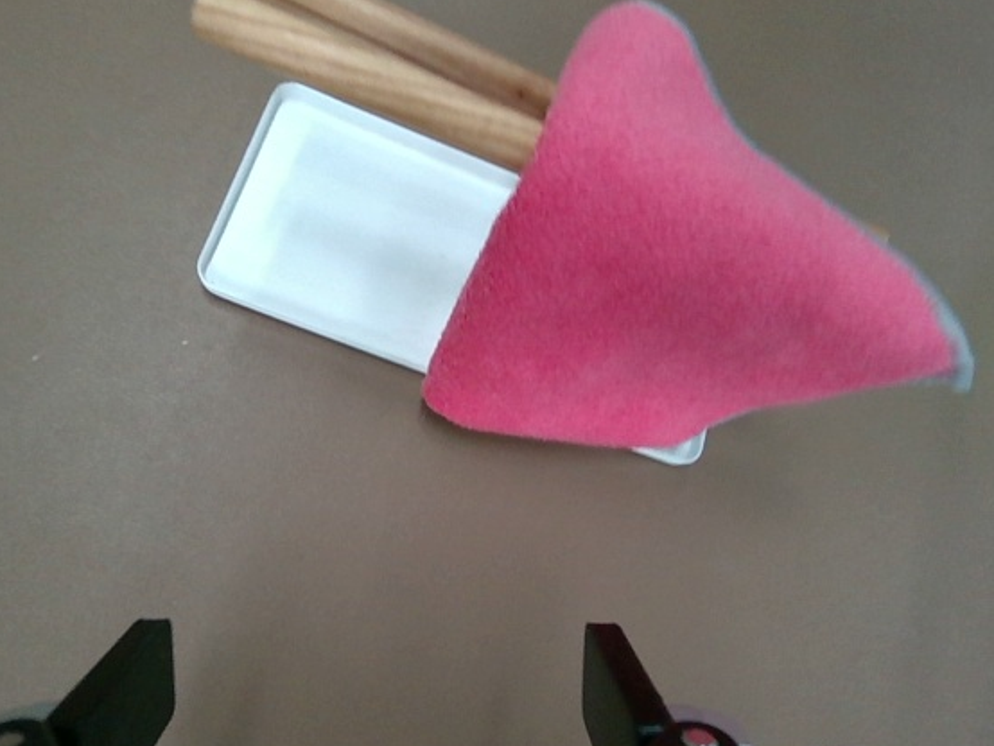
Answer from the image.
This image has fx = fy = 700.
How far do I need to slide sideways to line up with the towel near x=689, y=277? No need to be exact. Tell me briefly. About 8 centimetres to the right.
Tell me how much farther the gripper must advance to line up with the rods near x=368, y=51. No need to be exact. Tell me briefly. 3 centimetres forward.
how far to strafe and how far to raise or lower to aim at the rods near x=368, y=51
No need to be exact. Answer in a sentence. Move 0 centimetres to the left and 14 centimetres up.
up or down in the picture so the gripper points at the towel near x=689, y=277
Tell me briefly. Direction: up.
